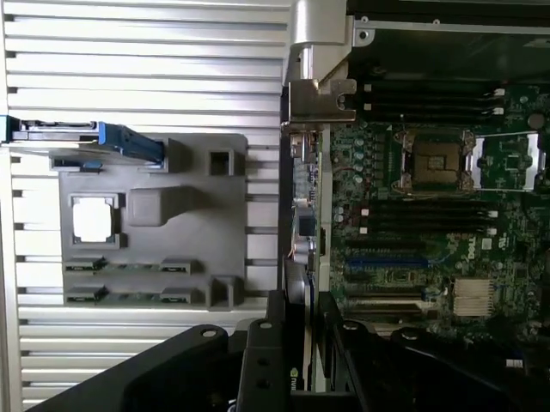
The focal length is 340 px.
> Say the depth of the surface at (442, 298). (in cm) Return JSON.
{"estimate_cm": 40.2}
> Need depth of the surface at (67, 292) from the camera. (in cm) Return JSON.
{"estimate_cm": 38.4}
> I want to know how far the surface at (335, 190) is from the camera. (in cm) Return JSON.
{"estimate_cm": 38.8}
